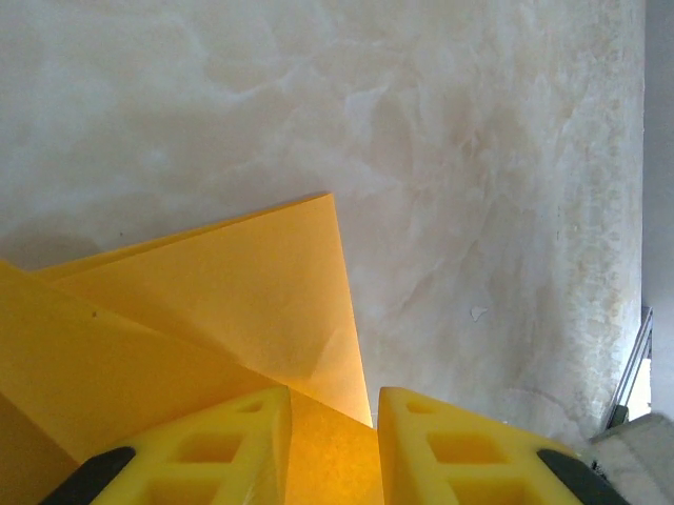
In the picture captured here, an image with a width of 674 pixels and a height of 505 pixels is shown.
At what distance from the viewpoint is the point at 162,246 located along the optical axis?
7.7cm

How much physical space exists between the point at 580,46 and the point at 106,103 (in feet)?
1.000

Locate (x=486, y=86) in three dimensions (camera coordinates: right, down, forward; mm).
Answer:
(65, -70, 171)

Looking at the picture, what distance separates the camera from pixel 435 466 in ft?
0.195

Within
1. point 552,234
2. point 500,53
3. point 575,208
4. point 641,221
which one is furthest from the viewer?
point 641,221

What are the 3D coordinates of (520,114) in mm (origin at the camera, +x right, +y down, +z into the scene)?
(92, -69, 199)

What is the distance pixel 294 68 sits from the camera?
98mm

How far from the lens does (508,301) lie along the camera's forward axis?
200 millimetres

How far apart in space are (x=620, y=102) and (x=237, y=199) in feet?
1.365

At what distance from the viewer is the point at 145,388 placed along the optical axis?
70 millimetres

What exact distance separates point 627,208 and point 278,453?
466mm

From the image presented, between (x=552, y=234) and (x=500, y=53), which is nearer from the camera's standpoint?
(x=500, y=53)

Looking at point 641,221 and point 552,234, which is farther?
point 641,221

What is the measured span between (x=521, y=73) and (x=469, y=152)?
0.228 feet

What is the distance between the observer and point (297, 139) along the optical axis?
0.100 metres

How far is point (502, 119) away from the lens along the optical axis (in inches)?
7.30

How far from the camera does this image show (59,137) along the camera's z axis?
0.065 metres

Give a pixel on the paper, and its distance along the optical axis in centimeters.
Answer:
(232, 284), 8.8 centimeters
